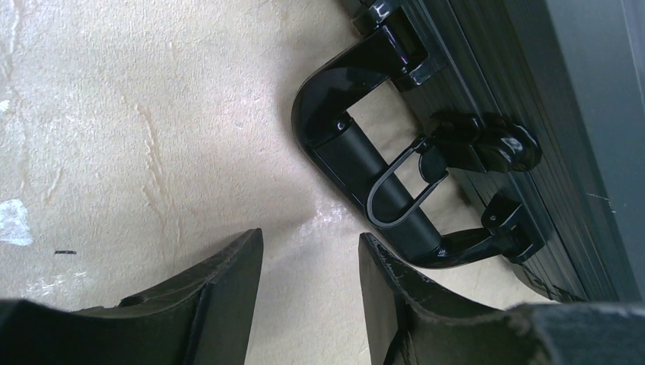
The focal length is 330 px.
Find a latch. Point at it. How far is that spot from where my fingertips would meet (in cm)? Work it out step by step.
Where the fingertips would meet: pixel (310, 238), depth ≈ 14.8 cm
Latch: pixel (482, 144), depth ≈ 13.3 cm
Forward = object depth - fingertip depth = 13.3 - 14.8 = -1.5 cm
Right of the fingertips ≈ 7.1 cm
Down from the fingertips ≈ -4.0 cm
Distance = sqrt(forward^2 + right^2 + down^2) = sqrt((-1.5)^2 + 7.1^2 + (-4.0)^2) = 8.3 cm
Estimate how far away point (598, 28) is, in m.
0.086
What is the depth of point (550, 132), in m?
0.115
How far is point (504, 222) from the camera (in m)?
0.163
